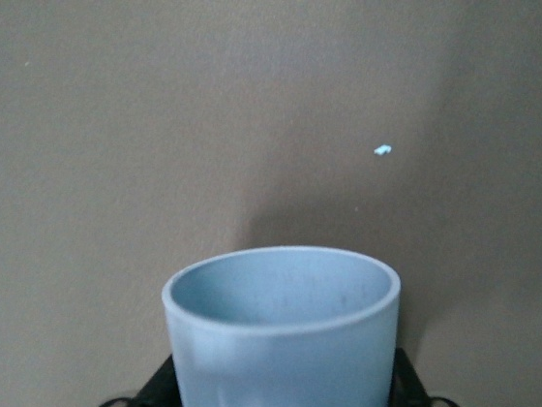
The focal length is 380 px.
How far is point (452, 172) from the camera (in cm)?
17.3
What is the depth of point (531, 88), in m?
0.164
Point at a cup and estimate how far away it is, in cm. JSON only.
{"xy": [283, 331], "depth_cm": 10.1}
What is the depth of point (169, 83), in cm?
17.5
